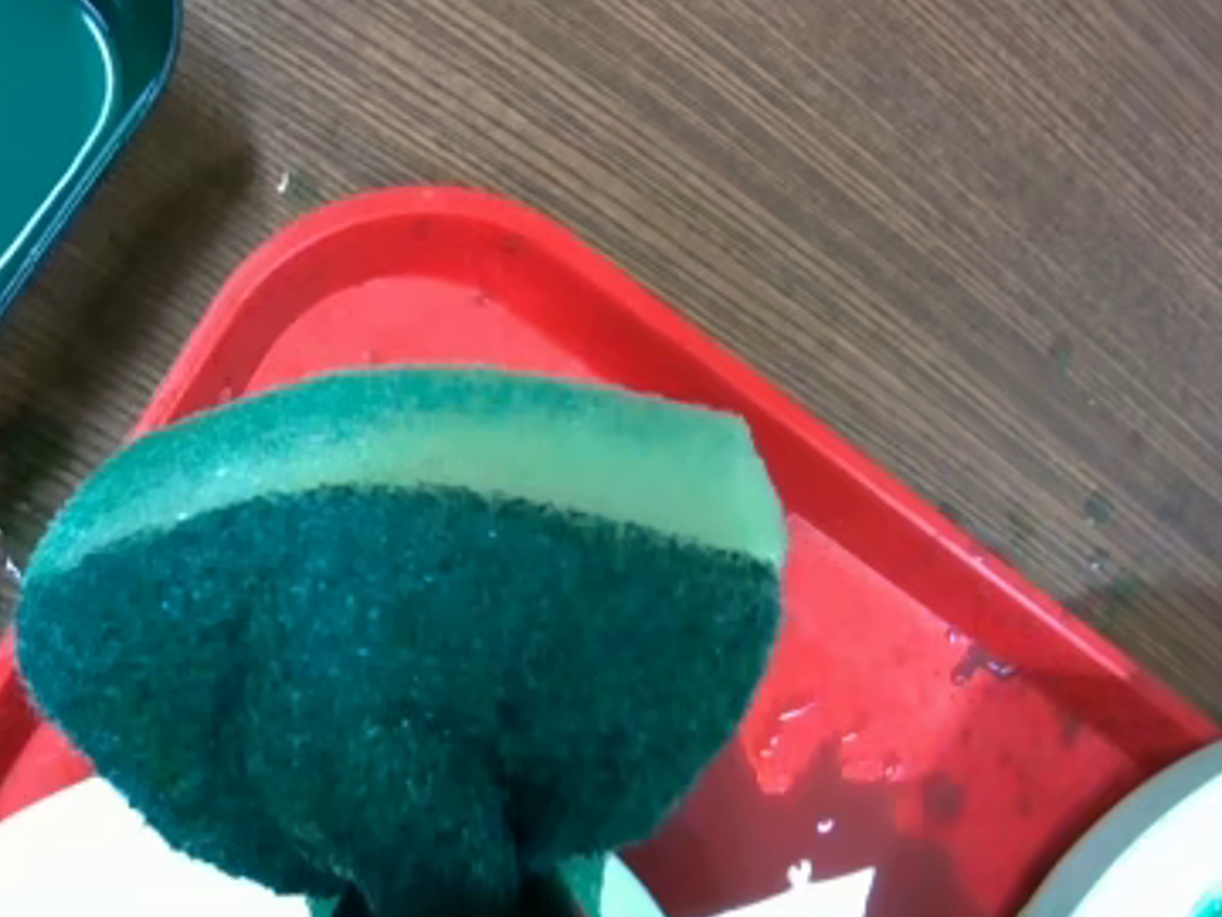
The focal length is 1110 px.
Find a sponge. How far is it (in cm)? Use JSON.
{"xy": [398, 616], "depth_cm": 7.4}
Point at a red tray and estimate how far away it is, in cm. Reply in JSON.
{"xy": [962, 725], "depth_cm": 26.5}
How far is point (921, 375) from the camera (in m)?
0.26
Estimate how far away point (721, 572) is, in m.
0.07
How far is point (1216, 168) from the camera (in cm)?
27.5
